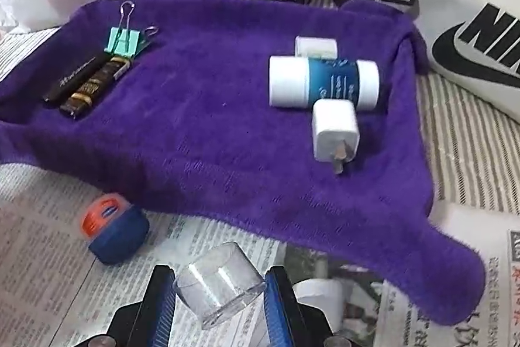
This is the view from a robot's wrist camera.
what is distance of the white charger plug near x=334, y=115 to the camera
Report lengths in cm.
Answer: Maybe 20.6 cm.
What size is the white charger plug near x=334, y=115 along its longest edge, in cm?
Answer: 4.6 cm end to end.
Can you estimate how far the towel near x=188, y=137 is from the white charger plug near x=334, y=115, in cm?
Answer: Straight line: 9.9 cm.
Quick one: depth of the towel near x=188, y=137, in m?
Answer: Its depth is about 0.245 m.
